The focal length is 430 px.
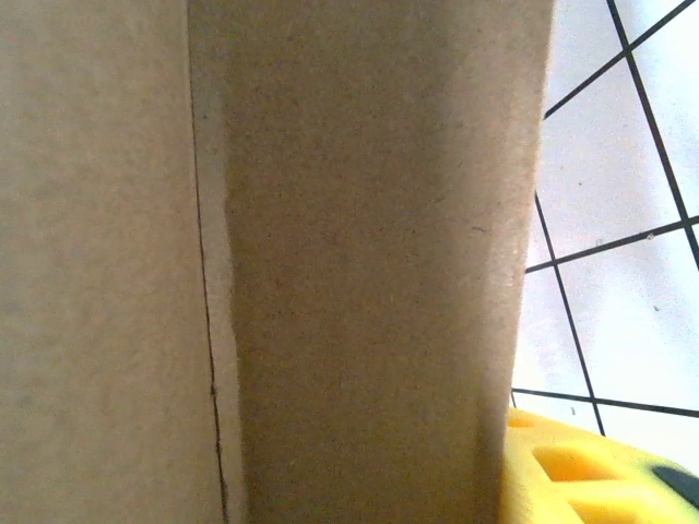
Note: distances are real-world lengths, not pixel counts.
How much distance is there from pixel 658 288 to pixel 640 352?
0.043 m

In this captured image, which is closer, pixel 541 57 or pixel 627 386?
pixel 541 57

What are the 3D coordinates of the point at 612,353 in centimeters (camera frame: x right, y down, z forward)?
(17.1, 5.7, 27.7)

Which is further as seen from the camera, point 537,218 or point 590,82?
point 537,218

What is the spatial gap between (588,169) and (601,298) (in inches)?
3.29

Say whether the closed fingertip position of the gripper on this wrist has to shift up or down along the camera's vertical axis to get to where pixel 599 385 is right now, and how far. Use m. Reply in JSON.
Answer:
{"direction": "down", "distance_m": 0.049}

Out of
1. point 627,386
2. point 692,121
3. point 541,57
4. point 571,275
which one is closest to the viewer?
point 541,57

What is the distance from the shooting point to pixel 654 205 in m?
0.233

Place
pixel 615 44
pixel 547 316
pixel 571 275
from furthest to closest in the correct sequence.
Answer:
pixel 547 316 > pixel 571 275 > pixel 615 44

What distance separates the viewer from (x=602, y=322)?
281 mm

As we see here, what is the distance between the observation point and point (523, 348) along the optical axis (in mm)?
366

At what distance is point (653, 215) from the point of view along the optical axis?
0.770 ft

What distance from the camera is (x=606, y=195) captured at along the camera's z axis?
0.262 meters

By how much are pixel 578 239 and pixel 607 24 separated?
0.422ft

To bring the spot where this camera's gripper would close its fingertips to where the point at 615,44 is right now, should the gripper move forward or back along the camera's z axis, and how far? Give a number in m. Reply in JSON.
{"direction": "forward", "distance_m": 0.147}

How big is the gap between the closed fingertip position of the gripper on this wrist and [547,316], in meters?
0.282

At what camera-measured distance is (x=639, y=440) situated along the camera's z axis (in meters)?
0.267

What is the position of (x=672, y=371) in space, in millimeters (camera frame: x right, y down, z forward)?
(181, 60, 239)

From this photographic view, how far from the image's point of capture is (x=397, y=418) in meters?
0.062

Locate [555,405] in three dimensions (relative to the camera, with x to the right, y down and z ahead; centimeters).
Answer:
(16.4, 11.1, 33.8)

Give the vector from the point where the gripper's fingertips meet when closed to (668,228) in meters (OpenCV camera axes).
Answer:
(0.170, -0.053, 0.134)

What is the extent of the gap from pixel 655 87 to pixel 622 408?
194 millimetres

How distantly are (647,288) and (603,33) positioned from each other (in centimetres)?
14.9

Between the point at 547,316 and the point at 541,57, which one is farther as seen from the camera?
the point at 547,316

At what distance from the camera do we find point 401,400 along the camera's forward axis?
61 millimetres

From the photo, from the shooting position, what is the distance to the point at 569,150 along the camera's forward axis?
284mm
